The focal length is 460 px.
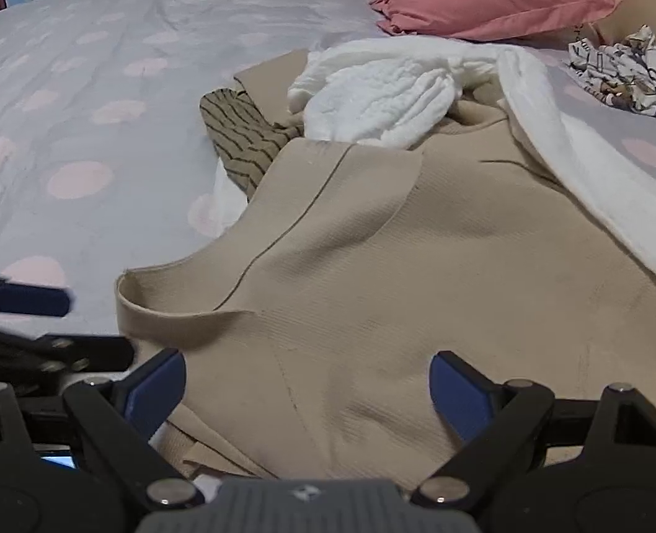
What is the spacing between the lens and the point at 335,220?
216mm

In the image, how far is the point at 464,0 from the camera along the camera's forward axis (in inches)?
26.08

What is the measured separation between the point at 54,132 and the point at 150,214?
0.789 feet

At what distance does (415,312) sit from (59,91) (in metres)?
0.632

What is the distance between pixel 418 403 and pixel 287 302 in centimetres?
8.1

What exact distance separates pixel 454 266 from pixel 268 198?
105mm

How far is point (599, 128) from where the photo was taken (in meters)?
0.503

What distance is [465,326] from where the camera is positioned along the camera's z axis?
0.178 m

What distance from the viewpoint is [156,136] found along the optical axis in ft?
1.519

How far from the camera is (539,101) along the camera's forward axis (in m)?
0.227

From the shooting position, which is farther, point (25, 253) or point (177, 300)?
point (25, 253)

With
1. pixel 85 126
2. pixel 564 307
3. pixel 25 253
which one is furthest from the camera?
pixel 85 126

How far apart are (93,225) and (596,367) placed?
1.233 feet

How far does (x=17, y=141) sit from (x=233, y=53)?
1.117 feet

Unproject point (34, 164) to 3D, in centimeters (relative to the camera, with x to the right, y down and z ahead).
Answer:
(-32.3, -11.0, 43.0)

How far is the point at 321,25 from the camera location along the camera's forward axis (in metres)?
0.734

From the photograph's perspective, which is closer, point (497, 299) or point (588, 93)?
point (497, 299)

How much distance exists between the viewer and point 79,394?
0.081m

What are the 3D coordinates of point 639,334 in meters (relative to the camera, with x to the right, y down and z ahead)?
(0.129, 0.029, 0.159)

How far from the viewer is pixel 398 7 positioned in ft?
2.348

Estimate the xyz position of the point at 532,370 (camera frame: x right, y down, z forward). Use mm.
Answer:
(78, 40, 162)

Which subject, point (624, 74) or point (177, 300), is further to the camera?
point (624, 74)

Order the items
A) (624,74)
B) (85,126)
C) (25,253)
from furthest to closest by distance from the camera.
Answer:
(624,74) → (85,126) → (25,253)
